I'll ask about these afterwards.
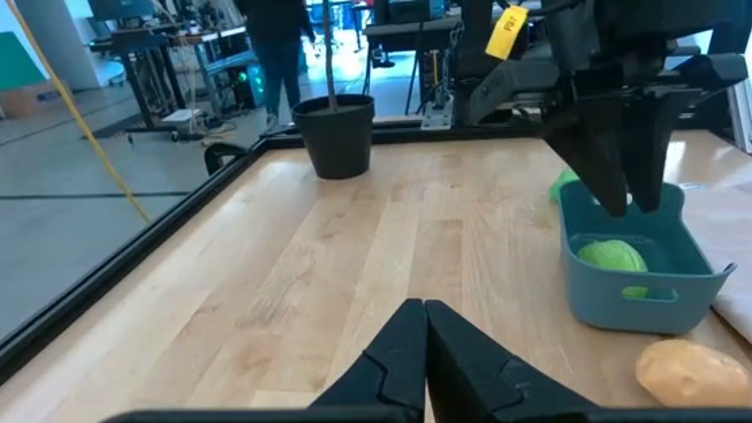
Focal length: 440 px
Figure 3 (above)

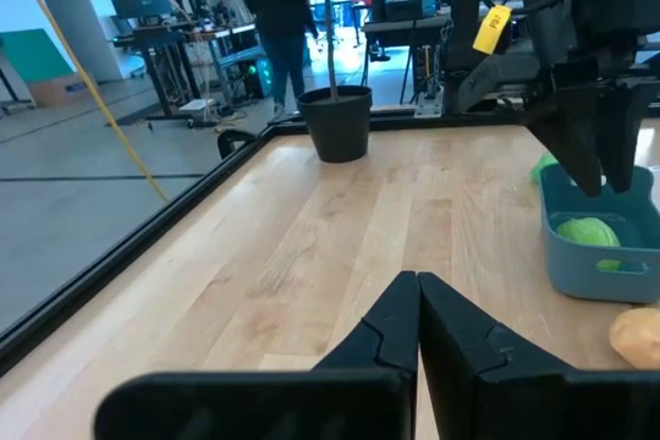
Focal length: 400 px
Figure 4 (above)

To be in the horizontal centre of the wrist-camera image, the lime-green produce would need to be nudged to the left.
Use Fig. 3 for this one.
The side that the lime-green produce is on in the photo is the right.
